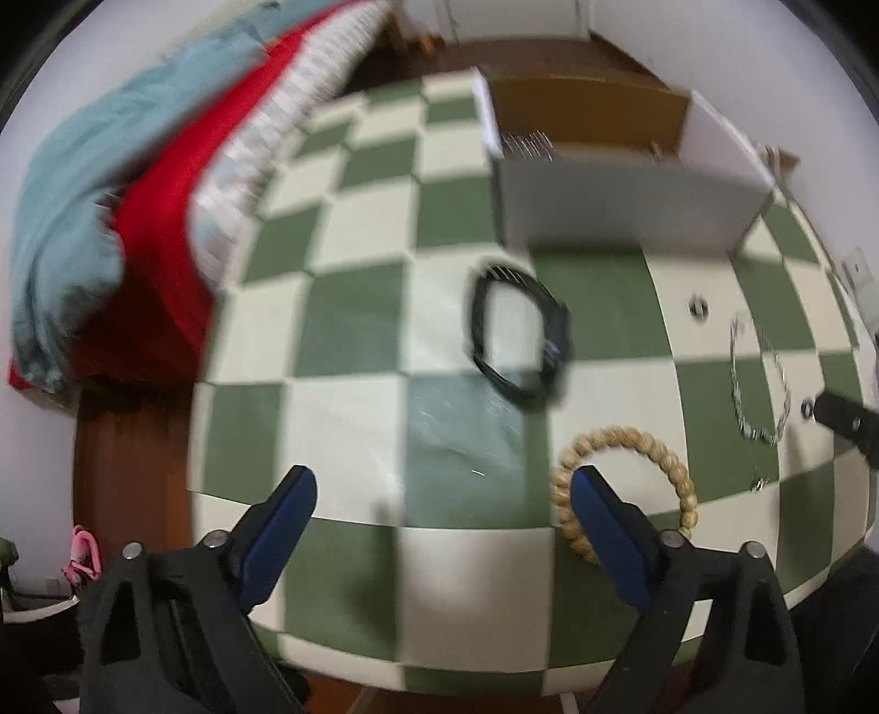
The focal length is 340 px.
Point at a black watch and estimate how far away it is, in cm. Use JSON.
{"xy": [529, 397], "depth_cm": 15.9}
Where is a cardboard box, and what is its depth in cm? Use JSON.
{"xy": [605, 189], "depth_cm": 13.6}
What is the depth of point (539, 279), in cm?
18.0
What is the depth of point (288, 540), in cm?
8.4
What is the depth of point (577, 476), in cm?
10.4
